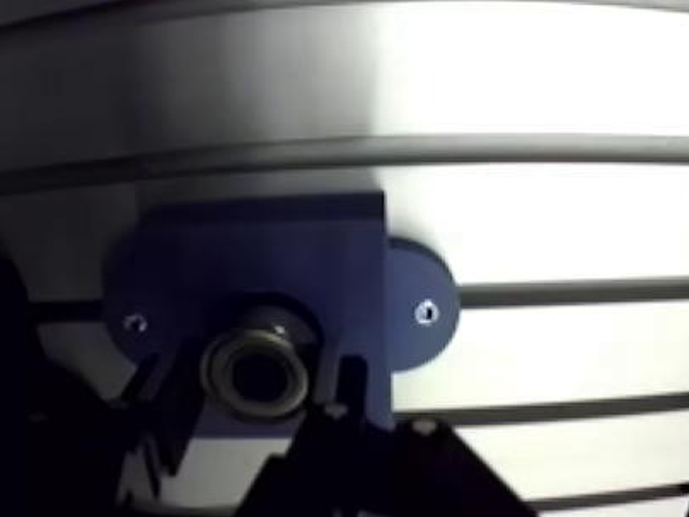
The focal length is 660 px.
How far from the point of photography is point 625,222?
200mm

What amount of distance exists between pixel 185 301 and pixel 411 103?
0.089m

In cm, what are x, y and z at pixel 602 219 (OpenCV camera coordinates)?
(8.3, -1.3, 20.0)

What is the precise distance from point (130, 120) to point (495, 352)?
144 mm

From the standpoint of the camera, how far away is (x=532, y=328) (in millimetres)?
218

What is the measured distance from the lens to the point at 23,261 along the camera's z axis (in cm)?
21.6

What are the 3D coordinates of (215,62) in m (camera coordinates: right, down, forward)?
(-0.039, -0.059, 0.187)

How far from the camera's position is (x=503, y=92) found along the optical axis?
0.186 metres

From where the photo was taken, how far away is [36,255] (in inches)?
8.46

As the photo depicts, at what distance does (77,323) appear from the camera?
22.6 cm

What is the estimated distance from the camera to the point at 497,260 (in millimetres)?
208

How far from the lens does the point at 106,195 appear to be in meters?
0.205

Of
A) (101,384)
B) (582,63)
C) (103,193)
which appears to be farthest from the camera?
(101,384)

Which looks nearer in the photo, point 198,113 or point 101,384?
point 198,113

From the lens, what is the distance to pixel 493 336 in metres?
0.220

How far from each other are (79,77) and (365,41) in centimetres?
9.0

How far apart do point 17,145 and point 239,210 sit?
8.3cm

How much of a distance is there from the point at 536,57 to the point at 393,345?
10.0cm

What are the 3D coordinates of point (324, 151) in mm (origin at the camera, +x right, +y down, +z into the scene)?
(-6, -33, 201)

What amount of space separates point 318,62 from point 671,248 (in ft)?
0.429

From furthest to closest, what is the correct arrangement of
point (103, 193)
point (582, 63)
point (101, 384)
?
point (101, 384) > point (103, 193) > point (582, 63)

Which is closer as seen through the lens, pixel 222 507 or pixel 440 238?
pixel 440 238

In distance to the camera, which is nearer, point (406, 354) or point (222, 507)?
point (406, 354)
